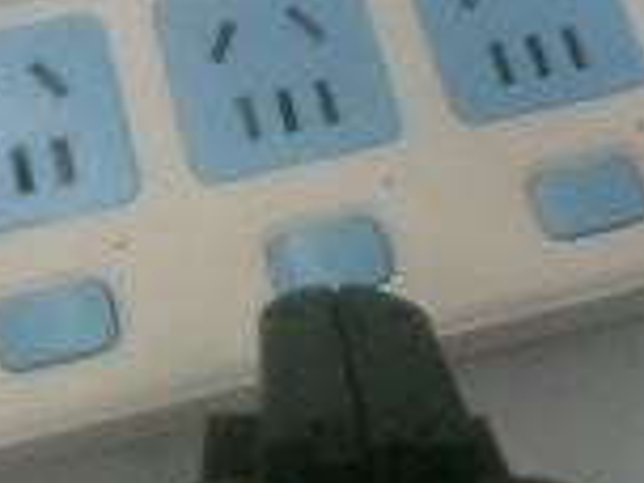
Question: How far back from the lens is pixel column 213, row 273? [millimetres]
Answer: approximately 136 millimetres

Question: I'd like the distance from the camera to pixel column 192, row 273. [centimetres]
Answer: approximately 13.6 centimetres

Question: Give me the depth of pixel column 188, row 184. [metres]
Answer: approximately 0.140 metres

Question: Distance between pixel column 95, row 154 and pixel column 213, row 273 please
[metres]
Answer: approximately 0.026 metres

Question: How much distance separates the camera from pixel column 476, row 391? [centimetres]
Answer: approximately 16.4 centimetres

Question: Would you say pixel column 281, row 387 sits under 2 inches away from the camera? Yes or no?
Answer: no

